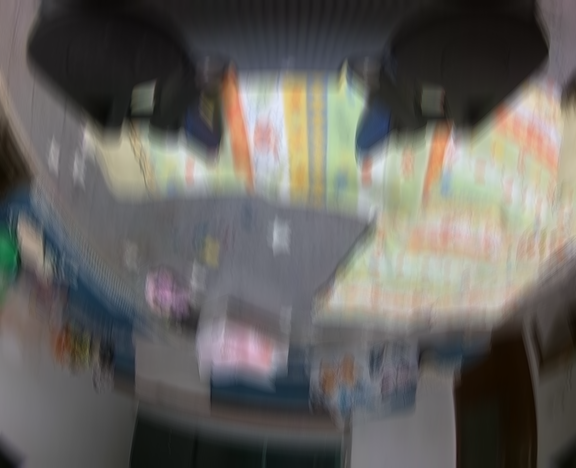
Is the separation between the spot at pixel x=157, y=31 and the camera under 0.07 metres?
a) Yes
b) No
a)
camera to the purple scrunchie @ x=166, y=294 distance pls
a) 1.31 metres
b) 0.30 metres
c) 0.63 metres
b)
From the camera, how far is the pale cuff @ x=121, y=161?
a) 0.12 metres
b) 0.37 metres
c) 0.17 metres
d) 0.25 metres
c)
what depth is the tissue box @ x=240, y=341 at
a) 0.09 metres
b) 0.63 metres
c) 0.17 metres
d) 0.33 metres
d)
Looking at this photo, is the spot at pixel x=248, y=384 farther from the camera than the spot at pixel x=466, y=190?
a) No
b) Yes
b)
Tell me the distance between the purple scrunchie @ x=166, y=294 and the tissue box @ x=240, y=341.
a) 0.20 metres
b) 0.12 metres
b)
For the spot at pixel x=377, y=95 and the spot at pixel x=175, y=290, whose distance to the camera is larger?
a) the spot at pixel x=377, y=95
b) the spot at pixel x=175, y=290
b)
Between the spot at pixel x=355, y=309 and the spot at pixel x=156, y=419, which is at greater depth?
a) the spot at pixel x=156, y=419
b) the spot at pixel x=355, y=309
a)
